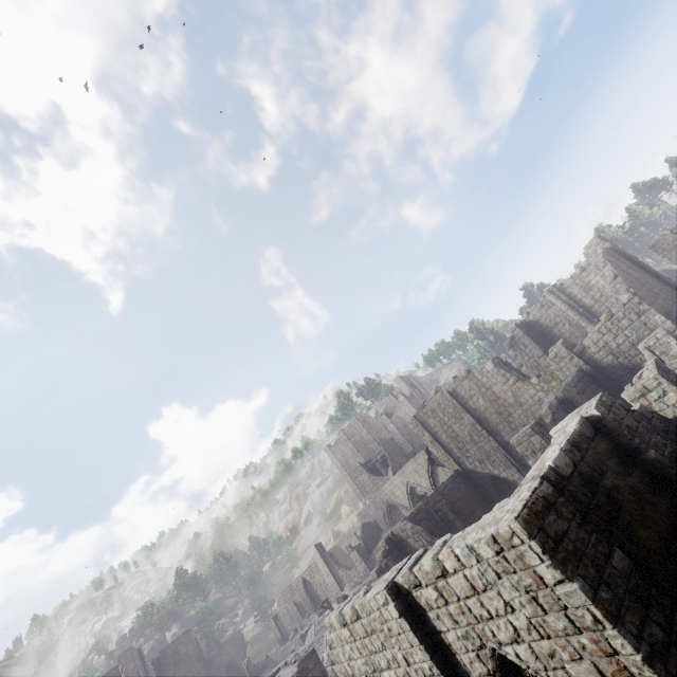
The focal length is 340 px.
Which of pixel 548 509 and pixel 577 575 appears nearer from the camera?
pixel 577 575

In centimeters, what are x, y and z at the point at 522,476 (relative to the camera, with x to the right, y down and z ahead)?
(1408, 1059, 2597)

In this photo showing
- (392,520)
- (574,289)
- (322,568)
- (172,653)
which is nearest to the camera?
(574,289)

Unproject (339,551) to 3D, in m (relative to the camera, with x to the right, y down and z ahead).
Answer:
(0.10, 39.30, 62.41)

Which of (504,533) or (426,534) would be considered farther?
(426,534)

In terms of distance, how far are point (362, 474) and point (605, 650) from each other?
1954 inches

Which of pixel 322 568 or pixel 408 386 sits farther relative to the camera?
pixel 408 386

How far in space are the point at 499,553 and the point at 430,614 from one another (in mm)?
3751

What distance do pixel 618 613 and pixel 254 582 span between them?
3487 inches

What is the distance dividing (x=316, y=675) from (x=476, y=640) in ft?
56.6

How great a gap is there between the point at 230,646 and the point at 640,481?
63796 mm

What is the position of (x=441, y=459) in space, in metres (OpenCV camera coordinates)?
(9.71, 11.41, 31.88)

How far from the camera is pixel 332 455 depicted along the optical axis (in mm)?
66250

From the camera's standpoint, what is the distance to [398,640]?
867 cm

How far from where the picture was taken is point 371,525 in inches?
1768

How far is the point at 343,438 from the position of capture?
213ft

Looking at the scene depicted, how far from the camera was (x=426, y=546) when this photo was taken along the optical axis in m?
22.1

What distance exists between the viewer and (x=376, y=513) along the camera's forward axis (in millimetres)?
56844

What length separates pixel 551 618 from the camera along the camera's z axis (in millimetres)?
5336

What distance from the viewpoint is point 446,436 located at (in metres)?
31.1

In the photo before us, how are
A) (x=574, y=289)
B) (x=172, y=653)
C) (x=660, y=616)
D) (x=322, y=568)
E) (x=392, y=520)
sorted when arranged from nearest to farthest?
1. (x=660, y=616)
2. (x=574, y=289)
3. (x=392, y=520)
4. (x=322, y=568)
5. (x=172, y=653)

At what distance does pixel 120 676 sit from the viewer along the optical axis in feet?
139

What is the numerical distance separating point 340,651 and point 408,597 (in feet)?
20.3
